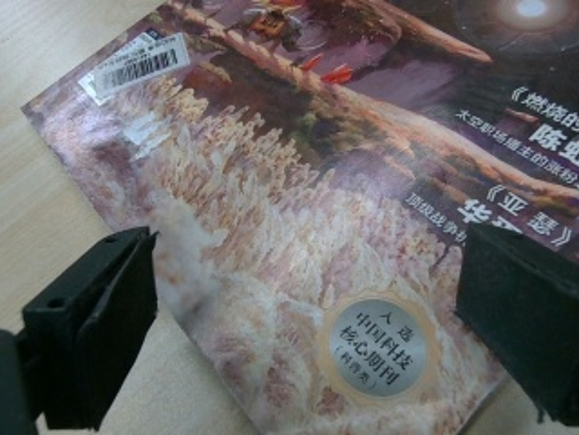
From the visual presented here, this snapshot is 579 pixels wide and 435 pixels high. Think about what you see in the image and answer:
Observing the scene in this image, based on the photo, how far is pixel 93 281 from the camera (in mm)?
70

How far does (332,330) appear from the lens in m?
0.11

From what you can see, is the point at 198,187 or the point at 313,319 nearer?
the point at 313,319

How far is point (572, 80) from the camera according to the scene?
0.13 m

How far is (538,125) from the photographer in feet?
0.40

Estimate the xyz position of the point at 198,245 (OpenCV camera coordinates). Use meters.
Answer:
(-0.030, 0.009, 0.129)

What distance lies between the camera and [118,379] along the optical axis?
7.5 cm

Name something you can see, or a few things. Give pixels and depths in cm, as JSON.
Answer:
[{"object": "cover", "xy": [299, 182], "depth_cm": 12.9}, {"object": "round silver sticker", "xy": [380, 348], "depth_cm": 10.8}]

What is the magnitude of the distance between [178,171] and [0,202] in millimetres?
74

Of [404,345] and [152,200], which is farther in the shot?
[152,200]

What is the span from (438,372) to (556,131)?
8.0 cm

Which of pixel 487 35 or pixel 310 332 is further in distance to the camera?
pixel 487 35

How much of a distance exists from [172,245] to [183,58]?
80 millimetres

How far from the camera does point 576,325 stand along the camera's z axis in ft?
0.21

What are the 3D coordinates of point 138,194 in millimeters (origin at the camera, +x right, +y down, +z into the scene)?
(-55, -8, 141)

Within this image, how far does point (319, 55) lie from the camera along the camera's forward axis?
0.15m

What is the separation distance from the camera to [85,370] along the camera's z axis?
63 mm

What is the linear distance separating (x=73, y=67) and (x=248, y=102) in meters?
0.09
